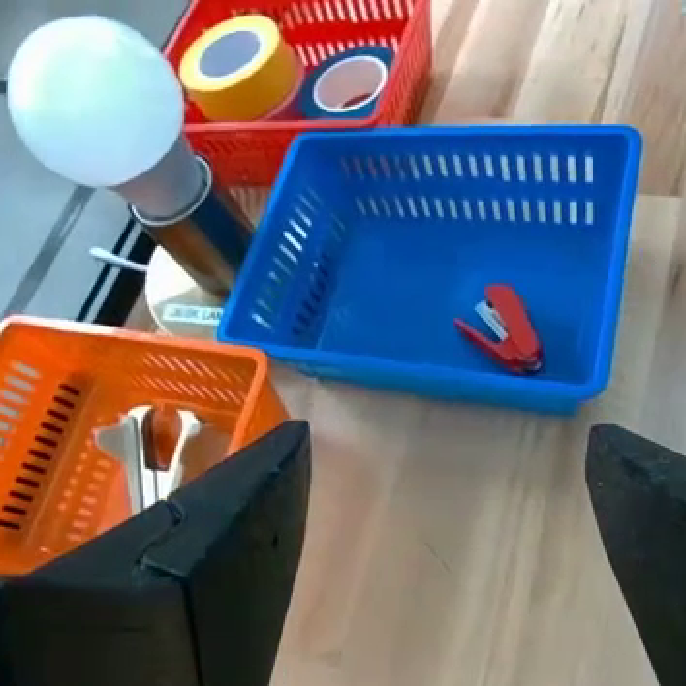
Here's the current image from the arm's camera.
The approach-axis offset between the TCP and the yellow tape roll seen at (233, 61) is twenty-eight centimetres.
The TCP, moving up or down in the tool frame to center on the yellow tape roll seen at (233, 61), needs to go nine centimetres up.
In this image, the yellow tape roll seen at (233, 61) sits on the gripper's left.
